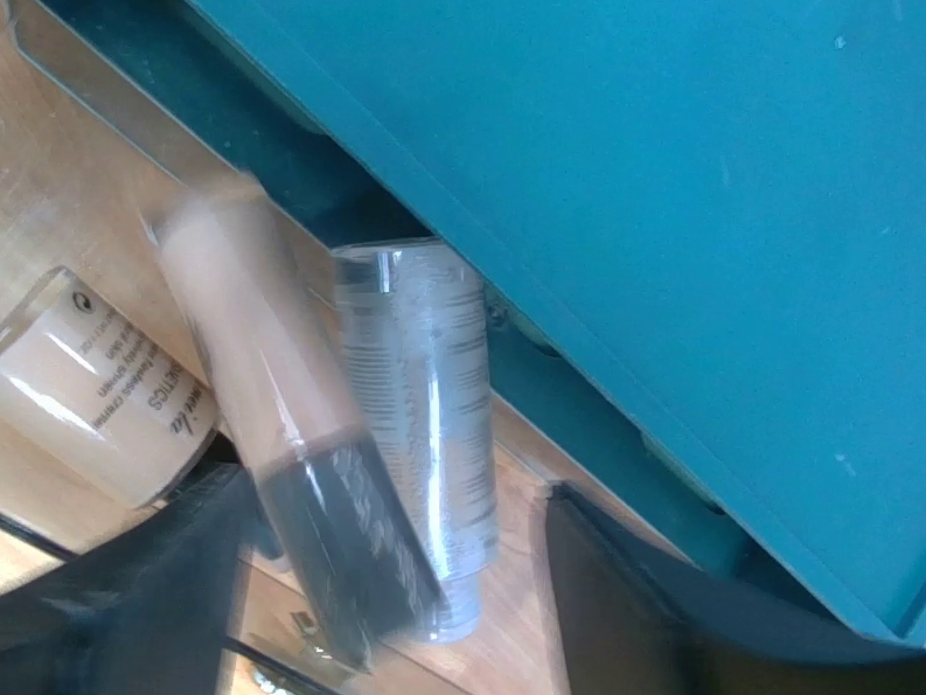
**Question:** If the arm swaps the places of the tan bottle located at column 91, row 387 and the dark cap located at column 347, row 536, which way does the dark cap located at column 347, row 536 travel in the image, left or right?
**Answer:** Left

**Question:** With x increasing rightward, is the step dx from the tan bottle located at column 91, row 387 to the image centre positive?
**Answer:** Yes

